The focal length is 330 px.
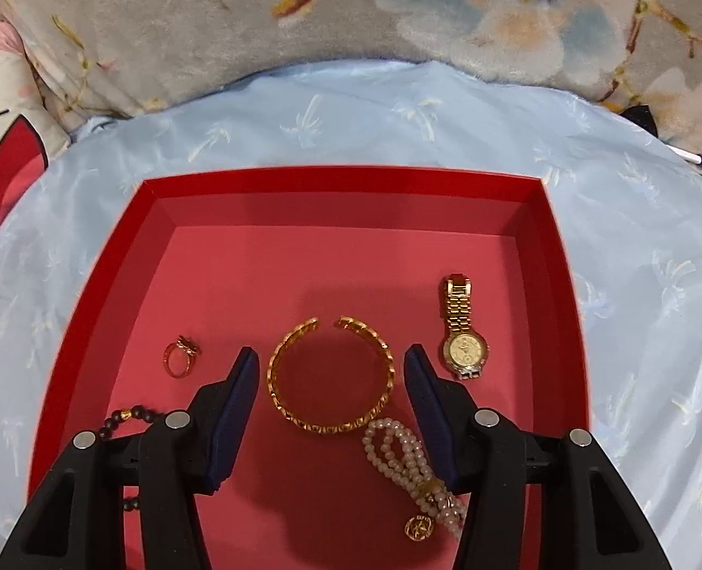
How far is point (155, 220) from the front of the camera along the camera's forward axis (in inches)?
7.71

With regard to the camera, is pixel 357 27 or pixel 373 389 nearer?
pixel 373 389

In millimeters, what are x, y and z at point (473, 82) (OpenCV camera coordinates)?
(109, -174, 237)

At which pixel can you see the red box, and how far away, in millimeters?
(341,180), 169 millimeters

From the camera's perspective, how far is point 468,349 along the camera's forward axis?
152 mm

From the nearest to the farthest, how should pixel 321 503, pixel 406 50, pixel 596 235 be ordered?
pixel 321 503
pixel 596 235
pixel 406 50

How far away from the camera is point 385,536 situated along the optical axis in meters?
0.119

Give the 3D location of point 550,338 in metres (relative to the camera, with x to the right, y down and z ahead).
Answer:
(0.092, 0.025, 0.132)

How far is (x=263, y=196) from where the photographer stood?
185mm

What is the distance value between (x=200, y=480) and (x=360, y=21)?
31.8cm

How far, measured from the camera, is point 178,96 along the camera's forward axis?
316mm

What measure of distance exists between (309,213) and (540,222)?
0.130 meters

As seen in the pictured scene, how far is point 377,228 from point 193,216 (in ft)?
0.409

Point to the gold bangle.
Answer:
(331, 377)

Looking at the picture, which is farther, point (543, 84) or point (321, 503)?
point (543, 84)

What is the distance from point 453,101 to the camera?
219 millimetres

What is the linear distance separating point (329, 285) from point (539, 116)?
0.717 feet

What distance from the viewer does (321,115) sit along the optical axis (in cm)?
22.9

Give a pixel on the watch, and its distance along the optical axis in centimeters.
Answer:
(463, 336), 15.6 centimeters

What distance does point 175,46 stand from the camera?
0.248 m
